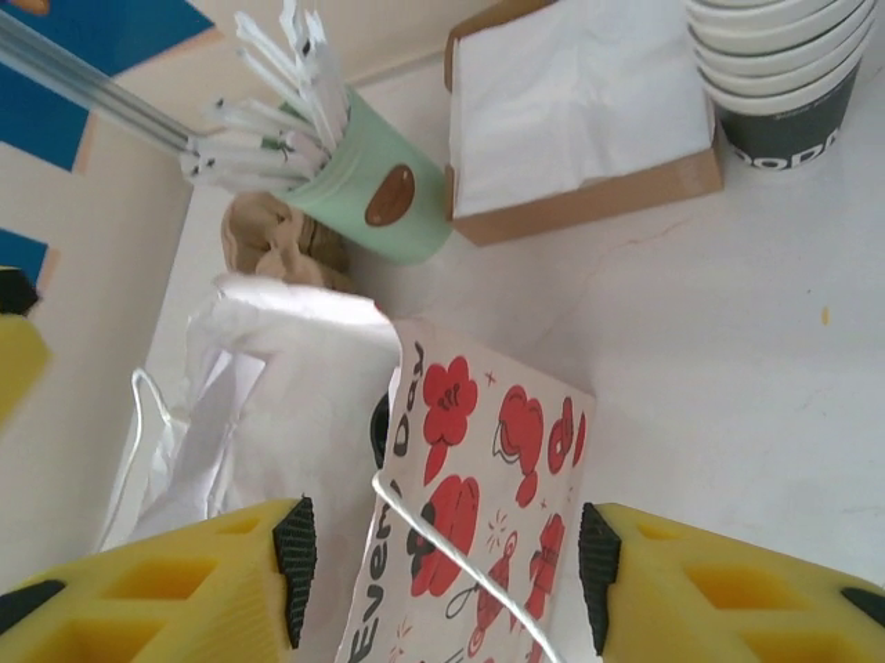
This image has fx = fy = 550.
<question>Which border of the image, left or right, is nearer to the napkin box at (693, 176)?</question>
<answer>right</answer>
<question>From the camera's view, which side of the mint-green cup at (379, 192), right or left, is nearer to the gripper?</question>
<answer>right</answer>
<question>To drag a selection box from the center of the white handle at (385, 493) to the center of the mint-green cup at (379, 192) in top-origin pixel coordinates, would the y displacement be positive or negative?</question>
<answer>negative</answer>
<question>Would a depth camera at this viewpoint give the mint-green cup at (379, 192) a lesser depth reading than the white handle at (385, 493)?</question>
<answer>no</answer>
